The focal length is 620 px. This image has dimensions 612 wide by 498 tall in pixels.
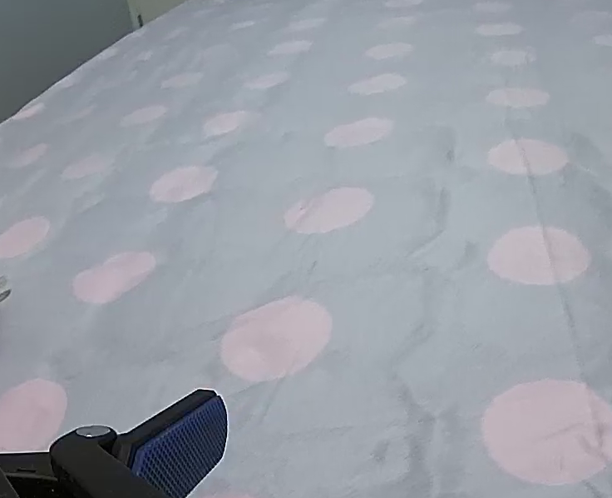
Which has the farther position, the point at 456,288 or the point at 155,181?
the point at 155,181

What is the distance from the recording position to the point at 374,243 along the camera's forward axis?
1.502 ft

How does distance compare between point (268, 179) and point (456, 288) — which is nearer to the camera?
point (456, 288)

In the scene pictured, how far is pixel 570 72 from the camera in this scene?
0.683 metres

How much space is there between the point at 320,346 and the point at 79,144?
22.26 inches

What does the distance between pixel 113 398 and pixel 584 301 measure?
12.03 inches

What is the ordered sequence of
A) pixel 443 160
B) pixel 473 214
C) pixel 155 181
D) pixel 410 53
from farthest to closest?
pixel 410 53, pixel 155 181, pixel 443 160, pixel 473 214

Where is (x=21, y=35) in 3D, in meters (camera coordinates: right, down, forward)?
(-1.080, -0.762, 2.033)

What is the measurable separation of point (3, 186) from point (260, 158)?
0.376 meters

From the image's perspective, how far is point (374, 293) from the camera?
412mm

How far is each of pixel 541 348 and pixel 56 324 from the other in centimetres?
35.6

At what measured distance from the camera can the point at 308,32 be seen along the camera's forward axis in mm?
1030

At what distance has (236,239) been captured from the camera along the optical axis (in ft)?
1.654

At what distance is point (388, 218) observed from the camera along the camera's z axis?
1.588 feet

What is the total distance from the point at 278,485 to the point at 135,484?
0.769 ft

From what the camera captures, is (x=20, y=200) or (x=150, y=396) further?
(x=20, y=200)

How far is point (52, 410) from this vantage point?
1.254 feet

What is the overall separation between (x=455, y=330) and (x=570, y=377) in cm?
7.8

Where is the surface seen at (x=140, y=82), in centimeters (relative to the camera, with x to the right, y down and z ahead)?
(-28.5, -27.4, 100.0)

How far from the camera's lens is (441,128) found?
0.603 m

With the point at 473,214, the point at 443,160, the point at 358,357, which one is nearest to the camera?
the point at 358,357

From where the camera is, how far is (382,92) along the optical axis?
71.5 cm

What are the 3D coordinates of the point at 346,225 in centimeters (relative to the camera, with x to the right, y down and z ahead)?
(3.1, -1.8, 48.6)
